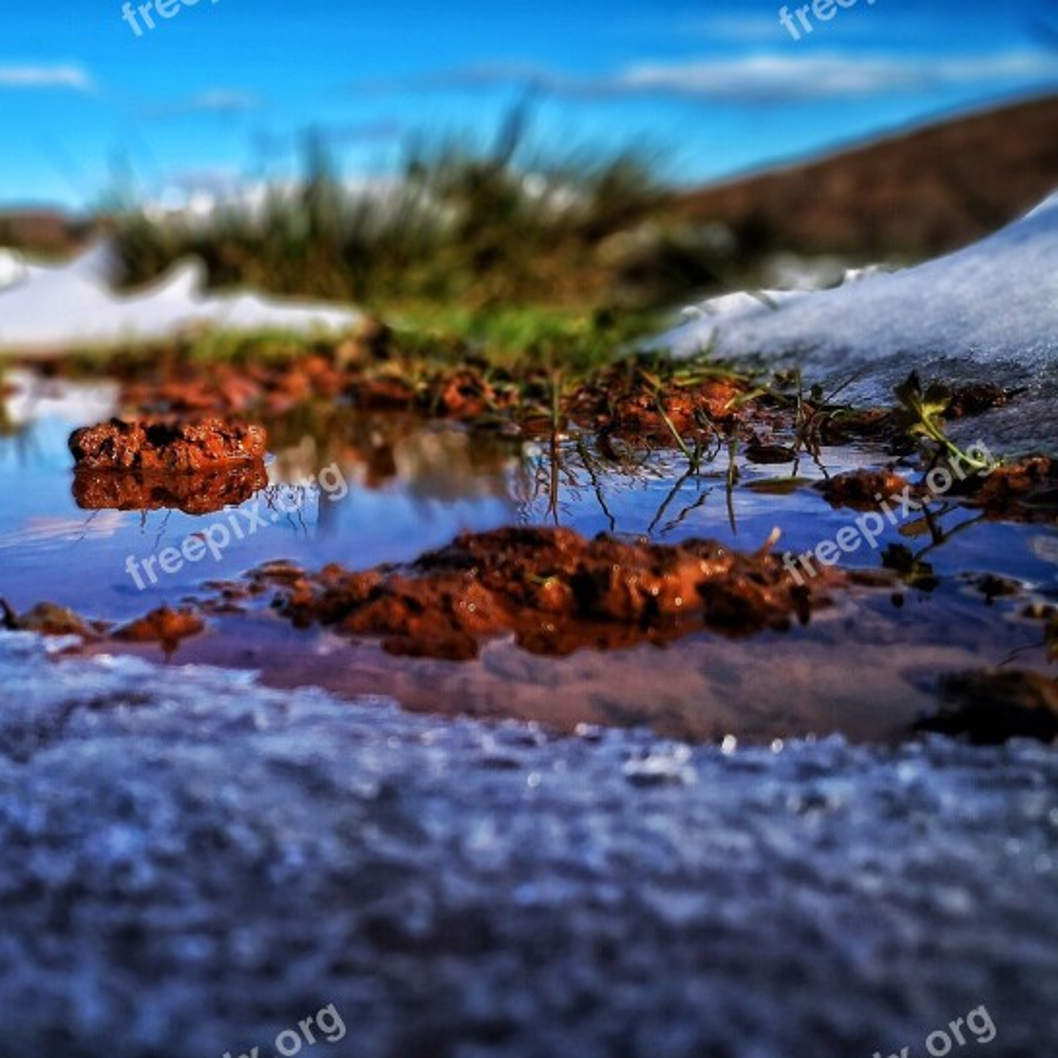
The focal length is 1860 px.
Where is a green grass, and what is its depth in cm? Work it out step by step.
Location: (439, 230)
Endpoints: (119, 235), (666, 224)
Size in the image = sqrt((666 - 119)**2 + (235 - 224)**2) = 547 px
Real size ~ 100.0 cm
Distance from the camera = focal length * real size / size in the image = 1860 * 100.0 / 547 = 340.0 cm
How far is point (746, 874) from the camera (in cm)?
106.8
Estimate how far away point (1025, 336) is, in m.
1.60
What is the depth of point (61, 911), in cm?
105.5
